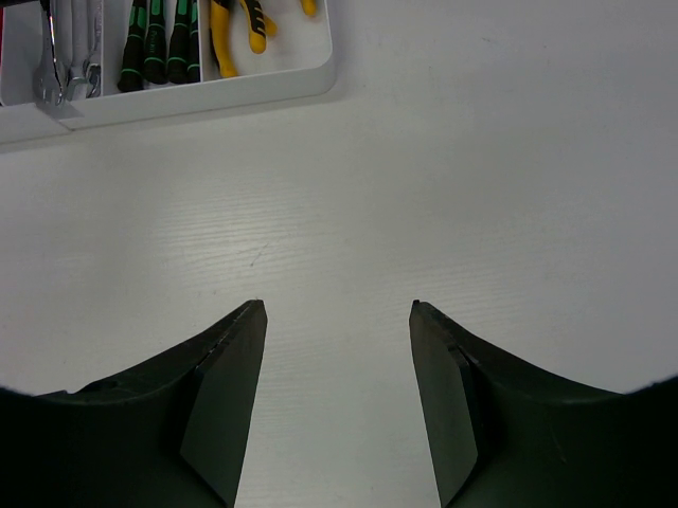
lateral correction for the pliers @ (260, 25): left
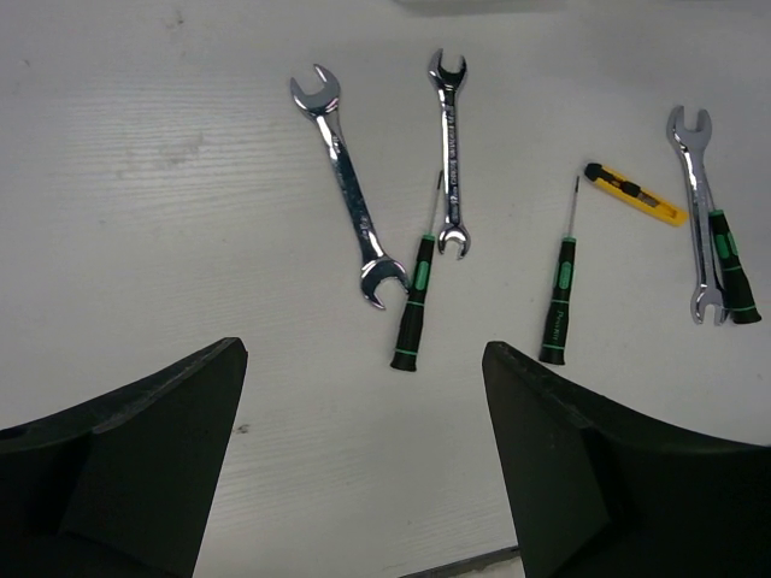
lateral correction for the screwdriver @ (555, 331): right
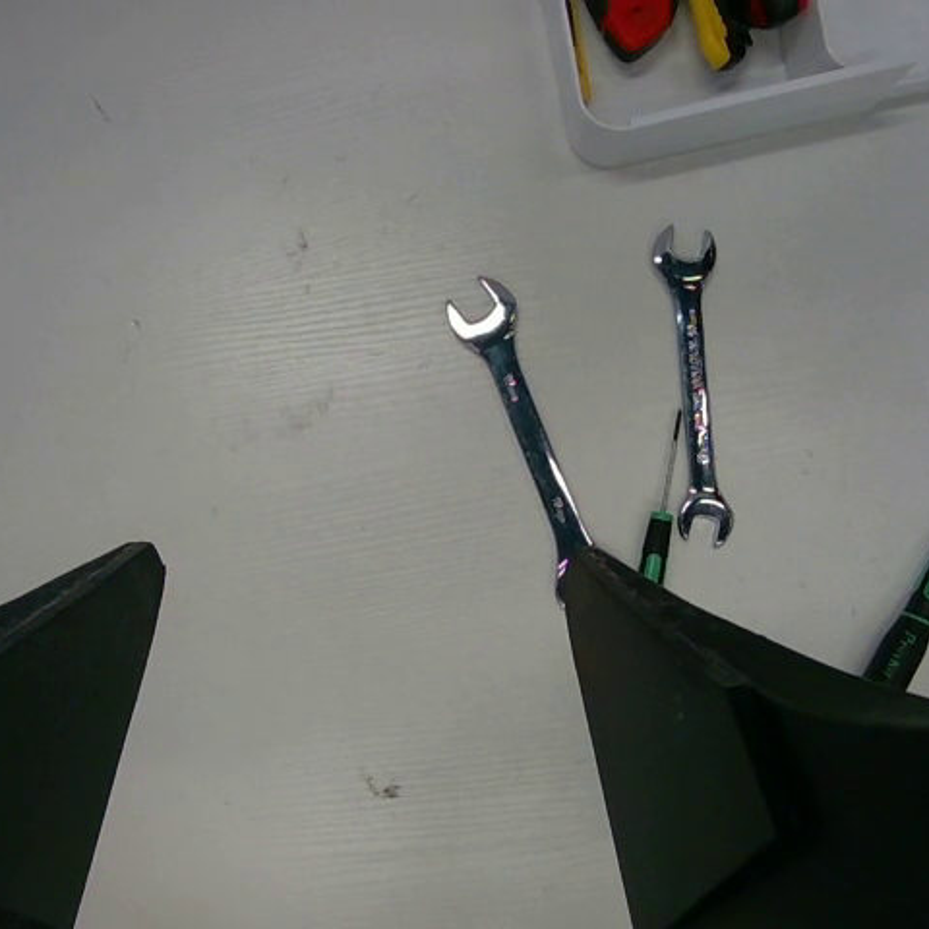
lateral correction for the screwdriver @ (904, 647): right
